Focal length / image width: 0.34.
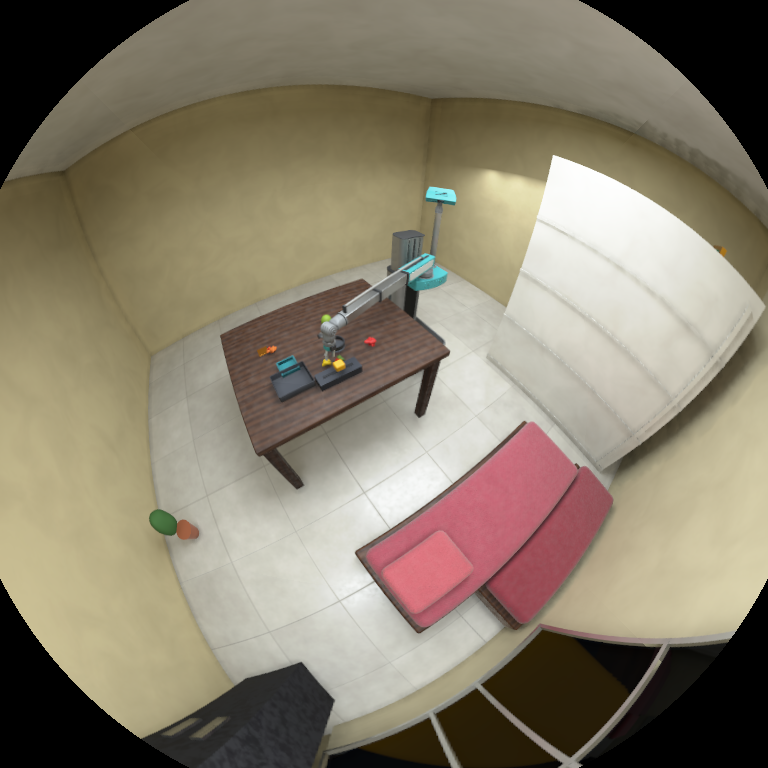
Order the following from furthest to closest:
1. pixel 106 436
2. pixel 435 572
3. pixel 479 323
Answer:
pixel 479 323
pixel 106 436
pixel 435 572

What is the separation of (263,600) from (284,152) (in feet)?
14.178

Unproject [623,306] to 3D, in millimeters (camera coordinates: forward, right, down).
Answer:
(1207, 1676, -542)

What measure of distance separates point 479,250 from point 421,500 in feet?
11.081

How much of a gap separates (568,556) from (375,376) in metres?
1.808

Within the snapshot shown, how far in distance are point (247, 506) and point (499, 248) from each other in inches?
160.28

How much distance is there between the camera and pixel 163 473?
1.722 metres

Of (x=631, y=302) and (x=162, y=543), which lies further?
(x=162, y=543)

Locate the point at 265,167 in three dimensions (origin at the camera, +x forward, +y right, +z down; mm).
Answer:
(2044, -1376, -2513)

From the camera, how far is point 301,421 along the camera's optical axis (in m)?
1.276

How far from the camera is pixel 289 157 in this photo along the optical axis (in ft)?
6.896

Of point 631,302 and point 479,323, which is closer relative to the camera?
point 631,302

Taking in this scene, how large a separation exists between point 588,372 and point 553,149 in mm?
2470

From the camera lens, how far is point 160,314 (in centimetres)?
241.7

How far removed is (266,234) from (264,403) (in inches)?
101.63

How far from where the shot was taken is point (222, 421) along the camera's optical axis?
2.122 meters

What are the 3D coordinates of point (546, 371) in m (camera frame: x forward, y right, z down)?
(2.084, 1.509, -0.116)

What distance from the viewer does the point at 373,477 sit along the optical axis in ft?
6.220

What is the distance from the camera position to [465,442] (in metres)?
2.093

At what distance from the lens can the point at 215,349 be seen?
271.1cm

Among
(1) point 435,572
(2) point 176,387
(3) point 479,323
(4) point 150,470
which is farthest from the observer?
(3) point 479,323

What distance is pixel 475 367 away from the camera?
262.6cm
